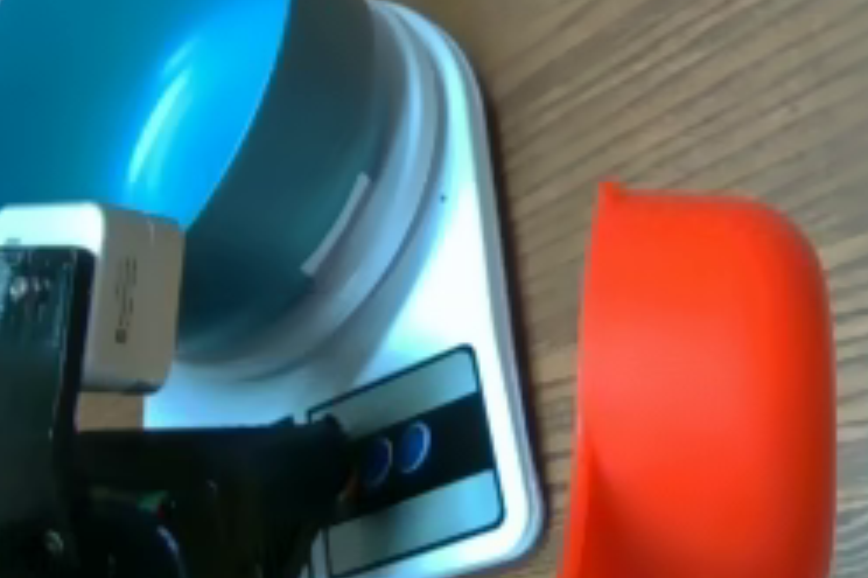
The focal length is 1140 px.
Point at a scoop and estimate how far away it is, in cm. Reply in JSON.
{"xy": [701, 513], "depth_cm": 10.3}
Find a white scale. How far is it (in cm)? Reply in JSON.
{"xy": [407, 306], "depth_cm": 35.7}
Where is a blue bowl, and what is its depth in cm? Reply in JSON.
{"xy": [166, 96], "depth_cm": 41.7}
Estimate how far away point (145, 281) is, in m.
0.27
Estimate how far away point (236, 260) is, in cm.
31.6
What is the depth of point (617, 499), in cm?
10.3
